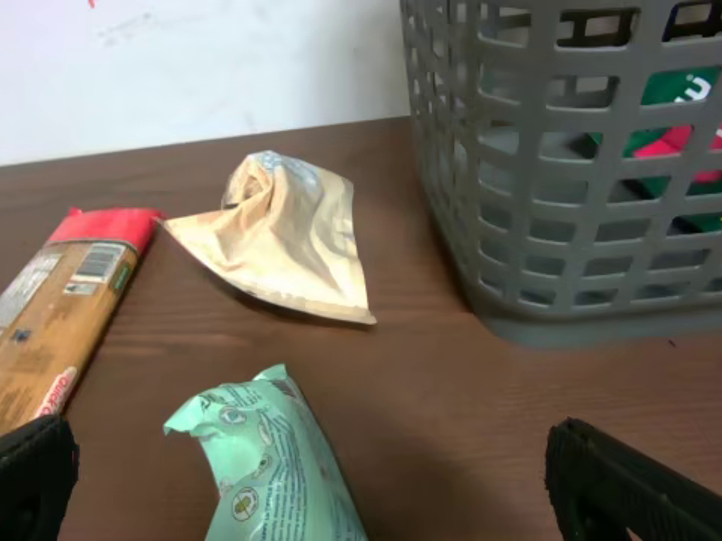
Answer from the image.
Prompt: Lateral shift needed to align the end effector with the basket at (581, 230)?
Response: right by 128 mm

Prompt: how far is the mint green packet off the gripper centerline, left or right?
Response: left by 10 mm

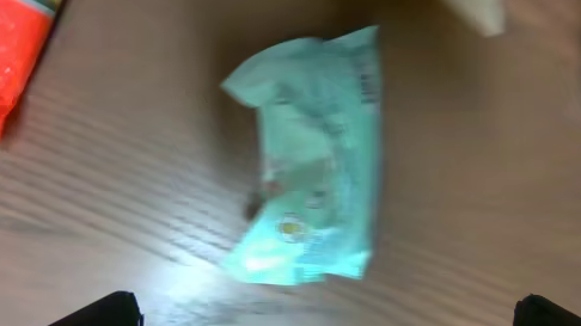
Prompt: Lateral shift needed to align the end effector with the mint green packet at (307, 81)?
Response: left by 7 mm

